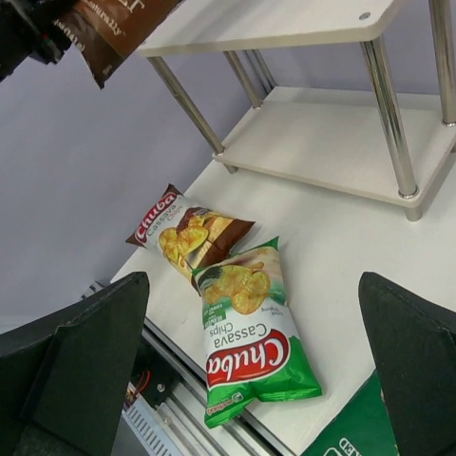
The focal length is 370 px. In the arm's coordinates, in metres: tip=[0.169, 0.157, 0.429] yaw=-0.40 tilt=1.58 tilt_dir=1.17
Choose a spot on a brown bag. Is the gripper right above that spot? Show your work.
Brown bag: at (105, 28)
Going straight down, the gripper lands at: (415, 454)
Offset right in the picture ≈ -0.168 m
Offset up in the picture ≈ 0.367 m
Picture right, in the arm's axes = (cos(yaw), sin(yaw)) = (cos(-0.40), sin(-0.40)) = (0.921, -0.389)
Picture up, in the arm's axes = (-sin(yaw), cos(yaw)) = (0.389, 0.921)
Move = offset right × picture right + offset up × picture up = -0.168 × (0.921, -0.389) + 0.367 × (0.389, 0.921) = (-0.012, 0.403) m
Target = tip + move = (0.169, 0.157) + (-0.012, 0.403) = (0.157, 0.560) m
Length of the move = √((-0.012)² + 0.403²) = 0.403 m
Lined up (within 0.02 m)? 0.403 ≥ 0.02, so no
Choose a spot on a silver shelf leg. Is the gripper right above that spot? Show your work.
Silver shelf leg: at (373, 49)
Going straight down, the gripper lands at: (415, 454)
Offset right in the picture ≈ 0.094 m (measured parallel to the ground, though from here the point appears left of the landing spot)
Offset up in the picture ≈ 0.322 m
Picture right, in the arm's axes = (cos(yaw), sin(yaw)) = (cos(-0.40), sin(-0.40)) = (0.921, -0.389)
Picture up, in the arm's axes = (-sin(yaw), cos(yaw)) = (0.389, 0.921)
Move = offset right × picture right + offset up × picture up = 0.094 × (0.921, -0.389) + 0.322 × (0.389, 0.921) = (0.212, 0.260) m
Target = tip + move = (0.169, 0.157) + (0.212, 0.260) = (0.381, 0.417) m
Length of the move = √(0.212² + 0.260²) = 0.335 m
Lined up (within 0.02 m)? 0.335 ≥ 0.02, so no
